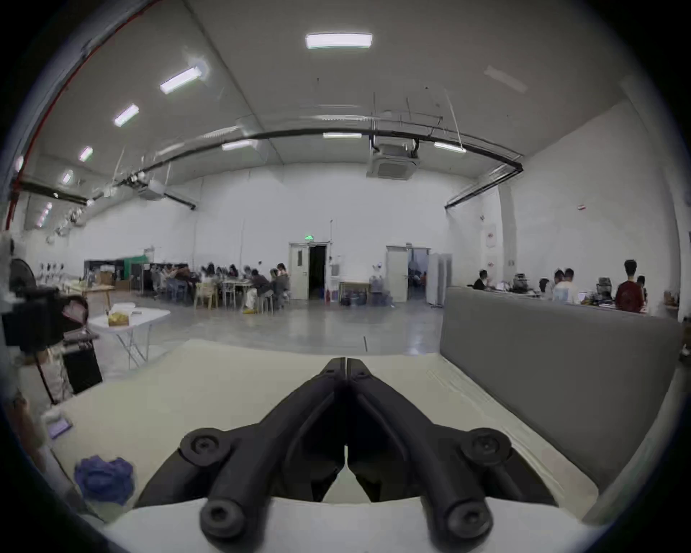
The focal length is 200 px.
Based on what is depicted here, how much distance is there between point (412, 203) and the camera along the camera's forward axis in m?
7.626

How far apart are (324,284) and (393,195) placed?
444.3cm

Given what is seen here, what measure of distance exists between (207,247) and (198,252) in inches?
20.00

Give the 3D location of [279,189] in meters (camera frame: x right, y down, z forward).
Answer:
(-2.664, -3.506, 7.537)

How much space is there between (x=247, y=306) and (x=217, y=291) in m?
1.184

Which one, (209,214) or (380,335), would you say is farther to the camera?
(209,214)

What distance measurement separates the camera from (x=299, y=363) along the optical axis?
1.225 metres

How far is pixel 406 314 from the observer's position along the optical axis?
557.4 cm

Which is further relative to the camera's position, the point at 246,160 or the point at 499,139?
the point at 246,160

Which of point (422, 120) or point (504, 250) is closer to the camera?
point (422, 120)

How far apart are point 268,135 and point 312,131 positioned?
2.913 feet

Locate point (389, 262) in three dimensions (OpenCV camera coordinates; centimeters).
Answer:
(169.3, -52.6, 767.1)

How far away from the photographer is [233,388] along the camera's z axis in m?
0.827

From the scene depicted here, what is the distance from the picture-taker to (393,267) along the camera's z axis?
7674 millimetres

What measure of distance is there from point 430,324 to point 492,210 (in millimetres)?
6152

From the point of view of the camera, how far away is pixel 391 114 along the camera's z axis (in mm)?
4394

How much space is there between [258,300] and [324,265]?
3.461 meters

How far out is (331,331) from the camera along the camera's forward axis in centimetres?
380.2

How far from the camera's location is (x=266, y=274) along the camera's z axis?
758.7 cm

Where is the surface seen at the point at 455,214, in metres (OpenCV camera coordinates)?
(4.664, -2.623, 7.620)

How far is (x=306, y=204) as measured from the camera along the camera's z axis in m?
7.583
